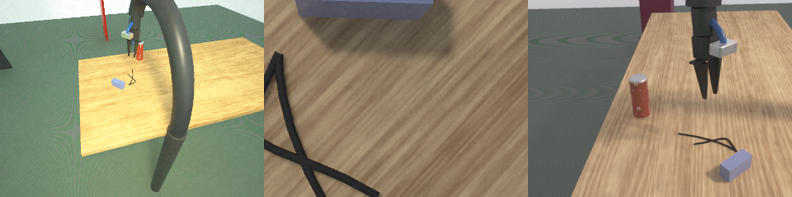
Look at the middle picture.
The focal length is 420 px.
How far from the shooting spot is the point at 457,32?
0.934 feet

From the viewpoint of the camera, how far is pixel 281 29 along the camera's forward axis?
10.47 inches

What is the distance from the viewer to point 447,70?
28.2cm

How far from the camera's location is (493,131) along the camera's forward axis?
28.5 centimetres

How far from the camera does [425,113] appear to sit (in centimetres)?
27.9
